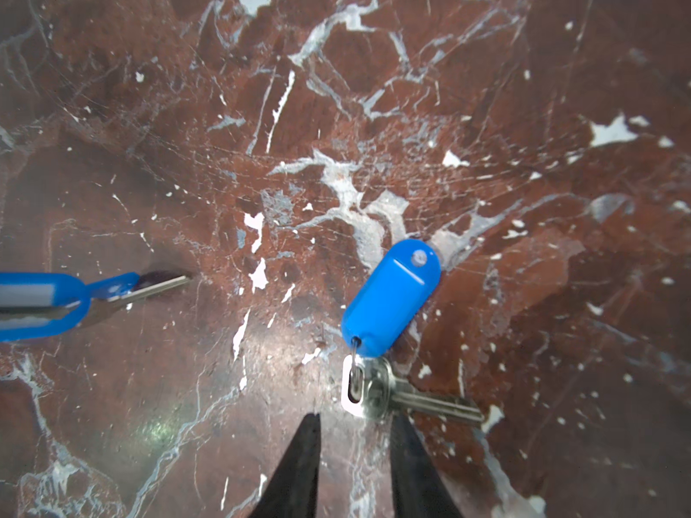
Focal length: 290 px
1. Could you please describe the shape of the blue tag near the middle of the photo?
It is oblong with rounded ends.
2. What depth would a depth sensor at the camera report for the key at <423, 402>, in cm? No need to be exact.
11
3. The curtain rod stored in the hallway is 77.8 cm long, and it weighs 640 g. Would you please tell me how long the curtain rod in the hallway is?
The curtain rod is 77.8 cm long.
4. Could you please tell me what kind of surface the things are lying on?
Reddish-brown, marble-like surface with pale veins
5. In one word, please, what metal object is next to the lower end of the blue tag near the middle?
Key
